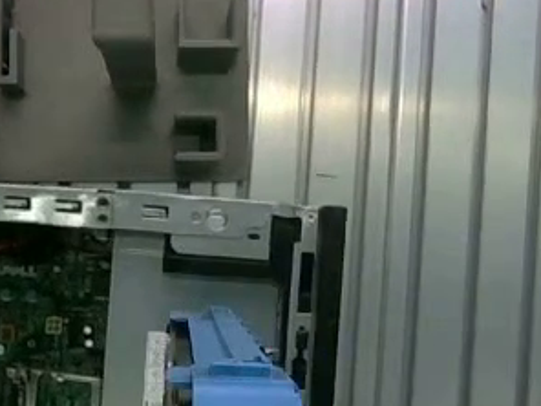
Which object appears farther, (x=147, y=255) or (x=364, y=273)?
(x=364, y=273)

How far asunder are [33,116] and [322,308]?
9.95 inches

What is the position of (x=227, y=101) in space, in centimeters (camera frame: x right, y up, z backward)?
(-2.9, 6.8, -48.8)

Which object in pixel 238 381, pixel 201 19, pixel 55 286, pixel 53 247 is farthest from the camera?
pixel 201 19

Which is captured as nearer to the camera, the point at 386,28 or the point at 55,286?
the point at 55,286

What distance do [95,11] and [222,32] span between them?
158mm

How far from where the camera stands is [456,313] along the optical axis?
509 millimetres

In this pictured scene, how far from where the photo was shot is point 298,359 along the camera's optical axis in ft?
1.05

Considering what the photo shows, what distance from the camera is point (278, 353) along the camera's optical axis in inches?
12.93

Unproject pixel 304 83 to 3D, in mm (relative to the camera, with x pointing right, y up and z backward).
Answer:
(22, 82, -506)

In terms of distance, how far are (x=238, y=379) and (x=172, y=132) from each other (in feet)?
1.18

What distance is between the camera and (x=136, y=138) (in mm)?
477

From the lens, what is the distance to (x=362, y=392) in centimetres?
49.8

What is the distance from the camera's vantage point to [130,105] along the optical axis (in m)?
0.48

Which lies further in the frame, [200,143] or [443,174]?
[443,174]

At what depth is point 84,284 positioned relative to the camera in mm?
454

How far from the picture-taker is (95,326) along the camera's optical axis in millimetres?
453

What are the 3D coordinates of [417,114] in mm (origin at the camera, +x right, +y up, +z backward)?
(99, 60, -513)

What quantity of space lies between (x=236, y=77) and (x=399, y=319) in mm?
196

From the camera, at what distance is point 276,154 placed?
49.7 cm

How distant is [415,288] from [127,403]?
9.81 inches

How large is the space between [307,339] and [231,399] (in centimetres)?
20.3

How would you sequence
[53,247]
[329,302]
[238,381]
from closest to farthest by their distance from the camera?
[238,381], [329,302], [53,247]
